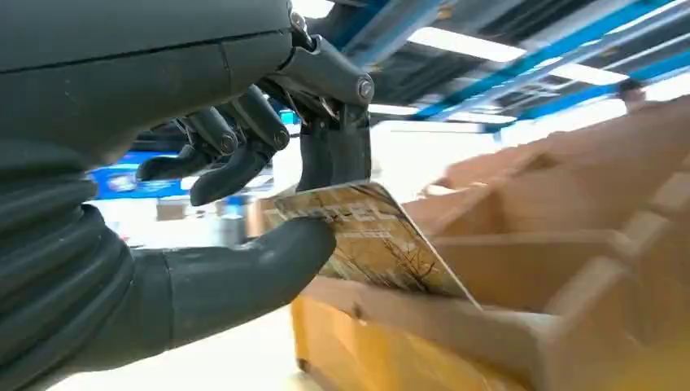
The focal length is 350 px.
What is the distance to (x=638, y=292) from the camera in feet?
0.275

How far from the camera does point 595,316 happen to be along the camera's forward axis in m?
0.078

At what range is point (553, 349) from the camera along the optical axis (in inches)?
2.88

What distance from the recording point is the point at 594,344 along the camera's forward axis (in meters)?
0.077

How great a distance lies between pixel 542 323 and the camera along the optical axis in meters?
0.076

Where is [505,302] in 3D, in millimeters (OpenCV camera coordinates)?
(56, 36, 124)

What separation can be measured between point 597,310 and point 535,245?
3.3 centimetres

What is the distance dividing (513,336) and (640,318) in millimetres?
32

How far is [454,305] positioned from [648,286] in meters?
0.046

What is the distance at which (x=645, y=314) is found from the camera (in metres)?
0.085

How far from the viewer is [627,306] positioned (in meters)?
0.082

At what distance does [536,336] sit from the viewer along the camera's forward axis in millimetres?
76

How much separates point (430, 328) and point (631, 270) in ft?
0.180

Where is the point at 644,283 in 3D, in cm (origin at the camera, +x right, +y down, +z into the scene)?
(7.2, 2.0, 8.5)

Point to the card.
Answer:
(370, 240)
